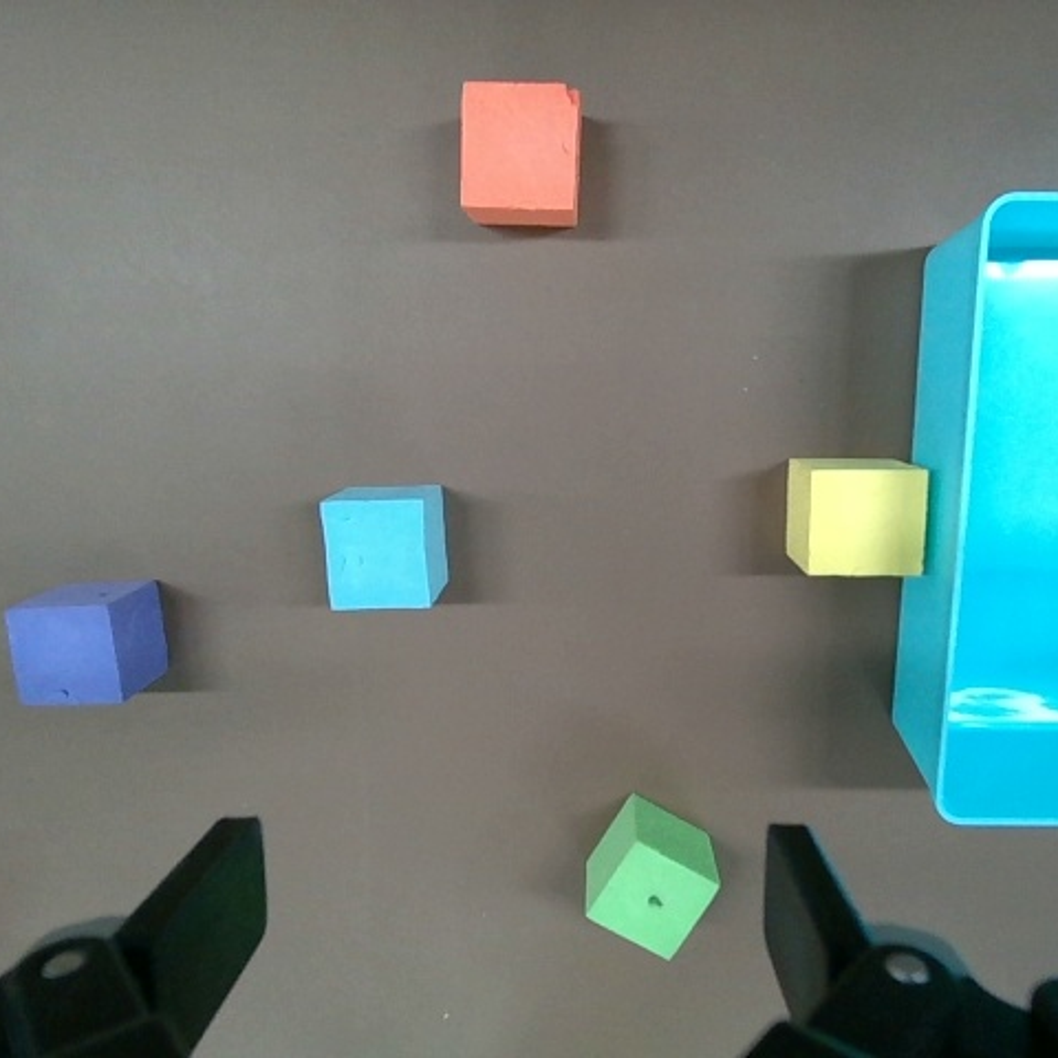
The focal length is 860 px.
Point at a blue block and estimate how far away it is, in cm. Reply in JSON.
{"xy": [84, 640], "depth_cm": 49.2}
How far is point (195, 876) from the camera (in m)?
0.126
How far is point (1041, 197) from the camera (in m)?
0.391
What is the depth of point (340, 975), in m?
0.596
